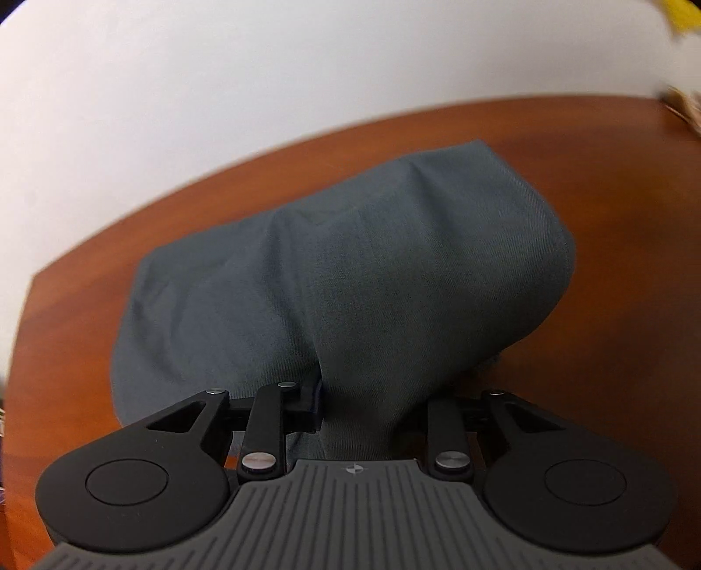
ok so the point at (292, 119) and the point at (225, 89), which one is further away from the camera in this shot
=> the point at (292, 119)
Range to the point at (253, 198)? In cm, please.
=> ~39.8 centimetres
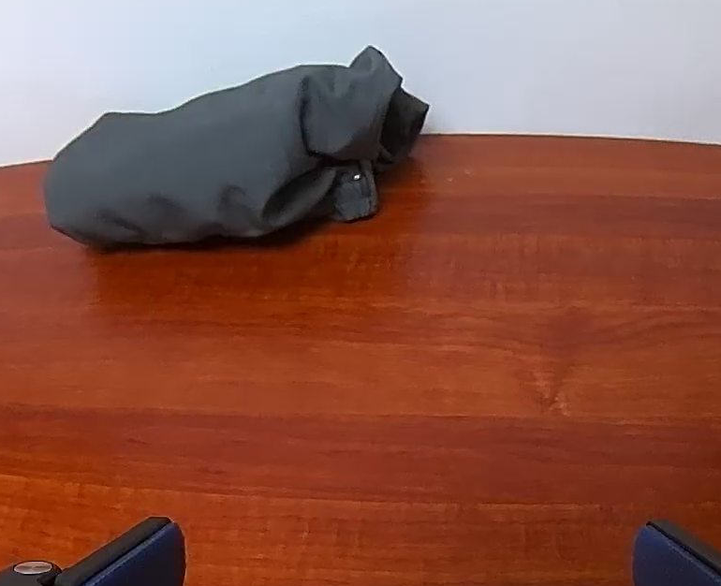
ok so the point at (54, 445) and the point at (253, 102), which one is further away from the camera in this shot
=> the point at (253, 102)
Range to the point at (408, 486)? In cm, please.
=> ~40.3 centimetres
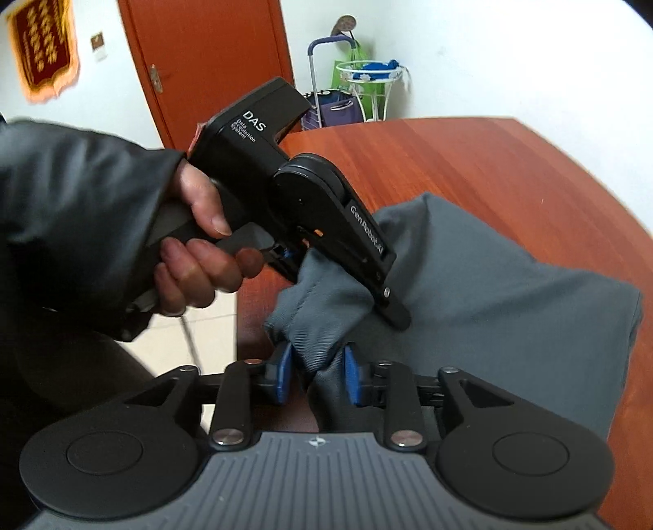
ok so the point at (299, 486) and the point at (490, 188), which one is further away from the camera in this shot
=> the point at (490, 188)
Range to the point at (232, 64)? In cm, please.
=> ~139.8 centimetres
